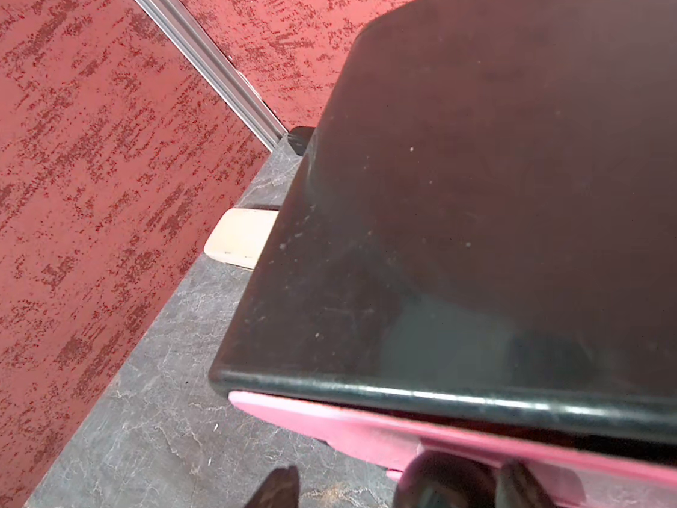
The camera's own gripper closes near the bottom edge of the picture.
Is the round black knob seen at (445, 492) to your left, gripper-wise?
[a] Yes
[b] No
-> b
